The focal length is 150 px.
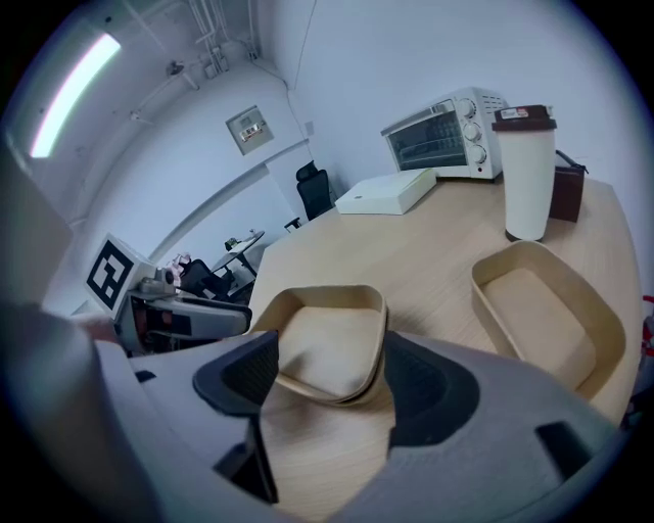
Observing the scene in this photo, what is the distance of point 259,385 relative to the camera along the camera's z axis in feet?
0.20

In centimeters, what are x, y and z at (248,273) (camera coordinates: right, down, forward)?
(-128.8, 26.4, 232.9)

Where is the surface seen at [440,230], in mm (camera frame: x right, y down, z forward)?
(225, -53, 267)

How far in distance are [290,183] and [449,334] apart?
2.30 meters

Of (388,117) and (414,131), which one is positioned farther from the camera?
(388,117)

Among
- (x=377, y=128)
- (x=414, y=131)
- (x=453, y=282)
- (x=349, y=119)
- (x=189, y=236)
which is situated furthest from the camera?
(x=189, y=236)

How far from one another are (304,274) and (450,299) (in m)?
0.31

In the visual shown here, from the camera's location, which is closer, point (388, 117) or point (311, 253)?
point (311, 253)

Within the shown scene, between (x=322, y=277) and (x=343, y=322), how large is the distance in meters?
0.19

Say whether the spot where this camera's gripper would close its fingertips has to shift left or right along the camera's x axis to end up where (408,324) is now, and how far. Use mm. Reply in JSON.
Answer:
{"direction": "right", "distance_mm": 103}

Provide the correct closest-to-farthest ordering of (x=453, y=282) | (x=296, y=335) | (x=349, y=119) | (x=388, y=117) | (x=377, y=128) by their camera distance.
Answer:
(x=296, y=335)
(x=453, y=282)
(x=388, y=117)
(x=377, y=128)
(x=349, y=119)

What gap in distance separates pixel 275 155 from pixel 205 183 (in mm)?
1027

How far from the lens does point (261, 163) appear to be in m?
1.81

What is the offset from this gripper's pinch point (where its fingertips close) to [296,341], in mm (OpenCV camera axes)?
(-26, 36, 42)

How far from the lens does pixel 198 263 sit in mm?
1427

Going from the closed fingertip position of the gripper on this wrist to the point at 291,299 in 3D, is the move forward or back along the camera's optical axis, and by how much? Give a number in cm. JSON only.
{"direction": "forward", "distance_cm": 6.8}

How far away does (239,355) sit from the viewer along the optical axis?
0.05m

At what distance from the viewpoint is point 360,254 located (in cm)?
33.6

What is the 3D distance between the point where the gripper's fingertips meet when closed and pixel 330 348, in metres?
0.04

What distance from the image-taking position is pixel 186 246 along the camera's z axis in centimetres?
189.1

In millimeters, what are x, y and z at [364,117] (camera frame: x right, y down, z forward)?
(256, -995, 869)

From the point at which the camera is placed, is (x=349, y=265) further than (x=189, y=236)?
No

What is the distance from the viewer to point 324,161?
198.3cm

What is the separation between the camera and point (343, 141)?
1.29 m

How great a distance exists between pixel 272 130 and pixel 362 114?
1.45 metres

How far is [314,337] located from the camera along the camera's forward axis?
0.15 metres

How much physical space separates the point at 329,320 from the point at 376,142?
1.25 m
